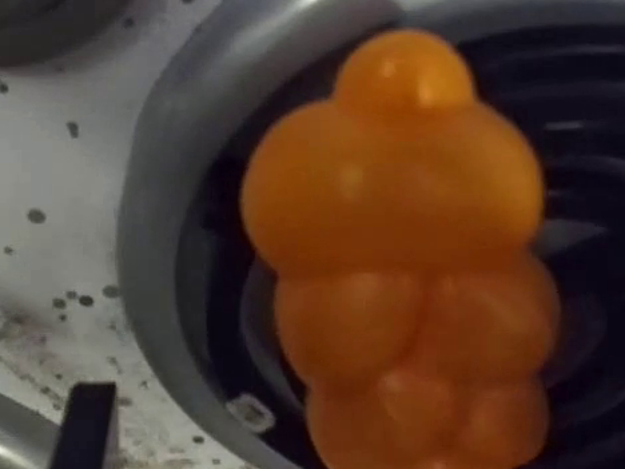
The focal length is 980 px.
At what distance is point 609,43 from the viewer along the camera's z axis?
0.441ft

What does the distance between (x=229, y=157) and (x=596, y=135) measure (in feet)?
0.169

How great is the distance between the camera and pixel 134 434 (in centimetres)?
20.7

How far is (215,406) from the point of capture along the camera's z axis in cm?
17.2

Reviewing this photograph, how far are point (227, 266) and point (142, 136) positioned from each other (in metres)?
0.024

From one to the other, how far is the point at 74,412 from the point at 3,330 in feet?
0.181

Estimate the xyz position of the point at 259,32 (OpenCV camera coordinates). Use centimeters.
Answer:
(-0.8, -2.8, 13.9)

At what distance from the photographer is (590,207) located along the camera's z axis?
0.479 ft

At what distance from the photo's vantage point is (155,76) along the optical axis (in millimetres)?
153

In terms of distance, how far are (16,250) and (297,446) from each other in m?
0.062

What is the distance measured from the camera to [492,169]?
117 millimetres

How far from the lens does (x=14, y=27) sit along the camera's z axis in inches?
5.59

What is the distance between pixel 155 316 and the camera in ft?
0.530

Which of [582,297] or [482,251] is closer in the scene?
[482,251]

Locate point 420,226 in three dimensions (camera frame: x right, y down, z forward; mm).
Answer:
(12, -1, 118)

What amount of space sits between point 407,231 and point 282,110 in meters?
0.033

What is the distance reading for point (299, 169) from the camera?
120 mm

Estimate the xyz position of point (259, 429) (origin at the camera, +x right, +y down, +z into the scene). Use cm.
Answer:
(-1.0, 3.5, 17.4)
